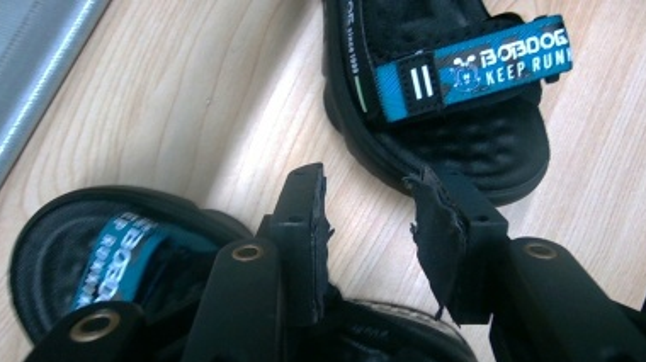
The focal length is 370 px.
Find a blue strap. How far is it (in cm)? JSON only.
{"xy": [437, 79], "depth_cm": 12.3}
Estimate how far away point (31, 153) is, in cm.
16.4
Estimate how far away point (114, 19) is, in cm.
17.3
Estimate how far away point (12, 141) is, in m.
0.163
